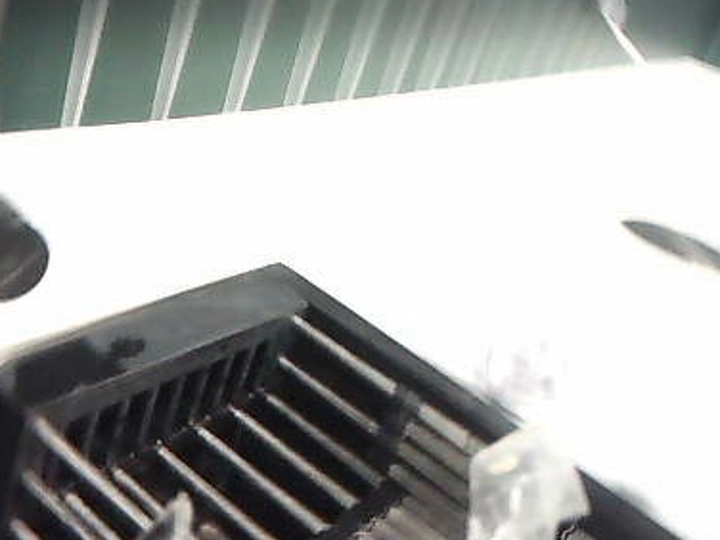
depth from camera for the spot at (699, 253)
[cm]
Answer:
94.9 centimetres
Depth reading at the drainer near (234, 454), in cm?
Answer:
54.4 centimetres
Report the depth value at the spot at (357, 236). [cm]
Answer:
71.3 centimetres
